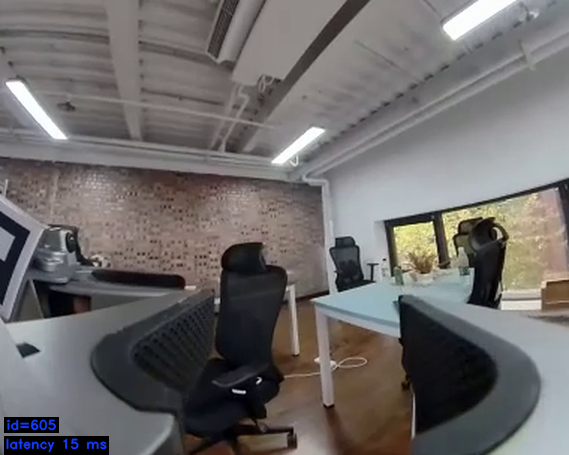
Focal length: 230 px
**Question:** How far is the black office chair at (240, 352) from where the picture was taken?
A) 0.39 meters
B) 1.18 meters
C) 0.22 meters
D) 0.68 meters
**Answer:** B) 1.18 meters

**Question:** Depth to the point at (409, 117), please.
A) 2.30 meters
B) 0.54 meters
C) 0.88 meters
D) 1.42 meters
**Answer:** A) 2.30 meters

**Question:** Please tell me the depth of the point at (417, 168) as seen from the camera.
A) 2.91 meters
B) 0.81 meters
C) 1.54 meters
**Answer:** A) 2.91 meters

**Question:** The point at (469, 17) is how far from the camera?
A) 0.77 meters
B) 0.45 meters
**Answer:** A) 0.77 meters

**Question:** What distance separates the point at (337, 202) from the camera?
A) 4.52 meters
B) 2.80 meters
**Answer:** A) 4.52 meters

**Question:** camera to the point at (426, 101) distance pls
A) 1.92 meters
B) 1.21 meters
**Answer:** A) 1.92 meters

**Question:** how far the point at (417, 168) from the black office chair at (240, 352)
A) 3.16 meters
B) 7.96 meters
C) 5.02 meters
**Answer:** A) 3.16 meters

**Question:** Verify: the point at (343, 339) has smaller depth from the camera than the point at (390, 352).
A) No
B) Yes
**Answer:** A) No

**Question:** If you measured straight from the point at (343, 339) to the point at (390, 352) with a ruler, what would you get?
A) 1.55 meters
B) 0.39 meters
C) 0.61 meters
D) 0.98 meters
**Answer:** C) 0.61 meters

